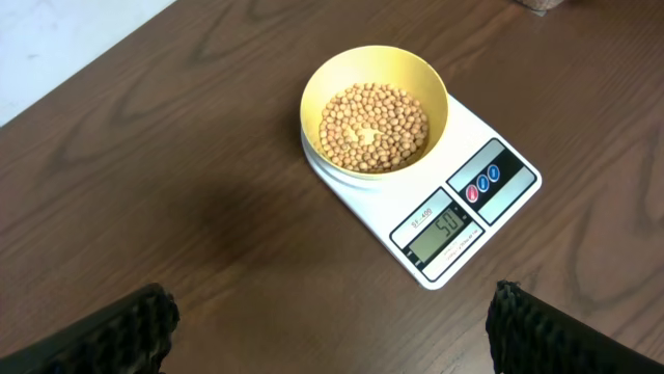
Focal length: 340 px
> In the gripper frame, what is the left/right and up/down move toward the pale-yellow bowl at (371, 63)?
Right: 0.034 meters / up: 0.038 meters.
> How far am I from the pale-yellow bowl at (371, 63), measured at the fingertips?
0.263 meters.
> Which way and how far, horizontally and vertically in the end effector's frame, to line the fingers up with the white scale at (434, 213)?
Right: 0.089 meters / down: 0.081 meters.
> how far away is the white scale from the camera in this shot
0.301 meters.
